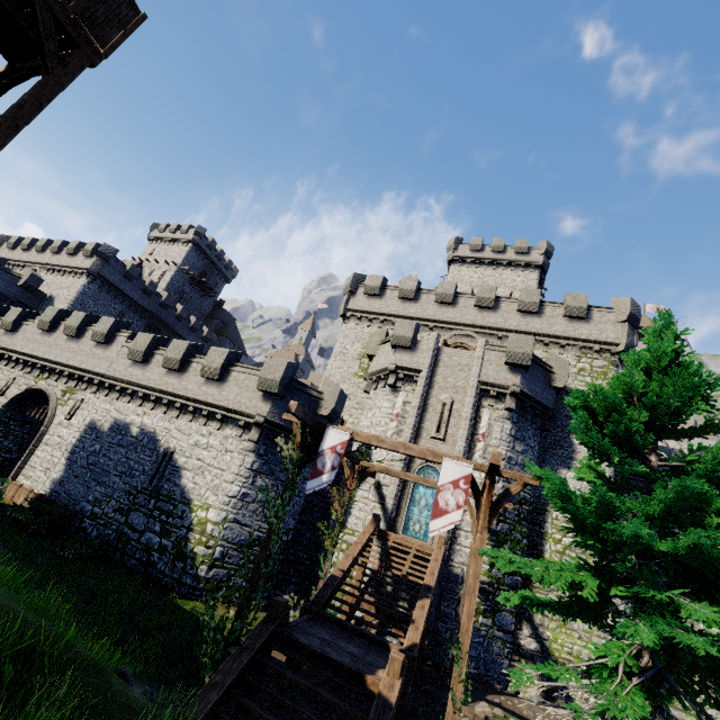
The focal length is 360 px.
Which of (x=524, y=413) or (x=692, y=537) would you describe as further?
(x=524, y=413)

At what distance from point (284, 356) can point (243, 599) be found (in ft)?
231

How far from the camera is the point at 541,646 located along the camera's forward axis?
1714cm

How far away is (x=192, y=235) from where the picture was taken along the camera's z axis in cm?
5847

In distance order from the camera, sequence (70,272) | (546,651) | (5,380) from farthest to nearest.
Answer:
1. (70,272)
2. (5,380)
3. (546,651)

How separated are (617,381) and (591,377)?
17669 mm

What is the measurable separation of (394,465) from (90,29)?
20363mm

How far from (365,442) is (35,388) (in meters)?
25.7

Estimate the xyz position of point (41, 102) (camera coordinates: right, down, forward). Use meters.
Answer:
(-7.76, -6.25, 8.76)

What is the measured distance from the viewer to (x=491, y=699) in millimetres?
13312

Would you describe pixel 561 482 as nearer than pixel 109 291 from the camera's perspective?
Yes

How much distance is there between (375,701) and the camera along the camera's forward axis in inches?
275

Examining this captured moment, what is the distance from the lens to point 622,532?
18.6 ft

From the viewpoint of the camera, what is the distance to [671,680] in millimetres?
5574

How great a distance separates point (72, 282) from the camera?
1578 inches

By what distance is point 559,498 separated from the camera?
6.98m

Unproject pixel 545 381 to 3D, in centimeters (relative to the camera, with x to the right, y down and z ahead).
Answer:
(1105, 131, 2150)

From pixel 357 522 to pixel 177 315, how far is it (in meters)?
42.7

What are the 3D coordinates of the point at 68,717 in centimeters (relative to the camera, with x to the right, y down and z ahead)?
(-297, 364, 367)

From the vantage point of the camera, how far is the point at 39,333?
26.5 m

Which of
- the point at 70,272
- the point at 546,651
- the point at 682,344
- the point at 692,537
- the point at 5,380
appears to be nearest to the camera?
the point at 692,537

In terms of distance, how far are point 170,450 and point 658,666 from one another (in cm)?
2044
